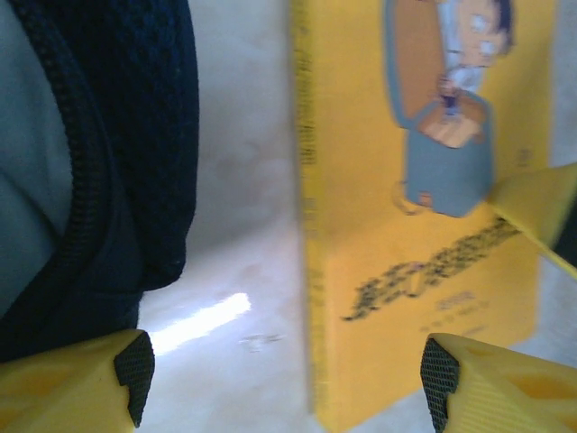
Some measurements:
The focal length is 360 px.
Operator: how far are the fingertips from the bag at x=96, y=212, in centimetres? Leave out the unit.
Robot: 5.8
